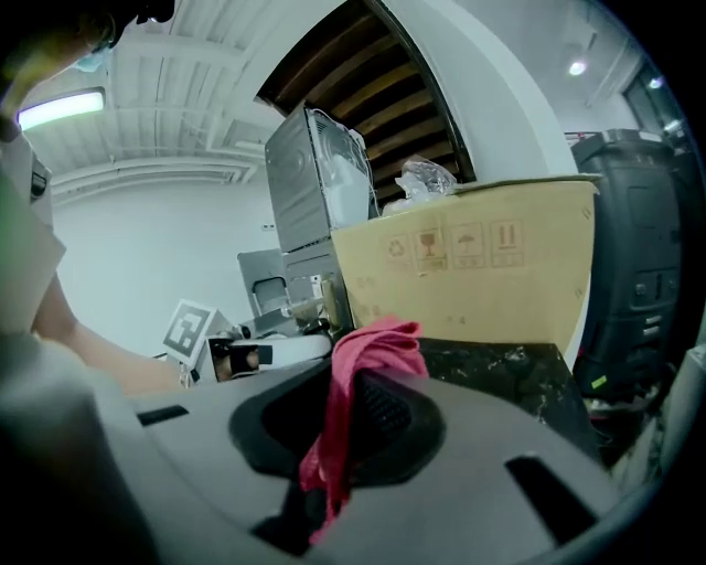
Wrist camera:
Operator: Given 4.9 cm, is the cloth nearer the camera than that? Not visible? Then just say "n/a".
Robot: no
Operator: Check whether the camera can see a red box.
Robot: no
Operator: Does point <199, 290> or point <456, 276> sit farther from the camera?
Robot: point <199, 290>
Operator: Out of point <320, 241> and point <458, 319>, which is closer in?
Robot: point <458, 319>
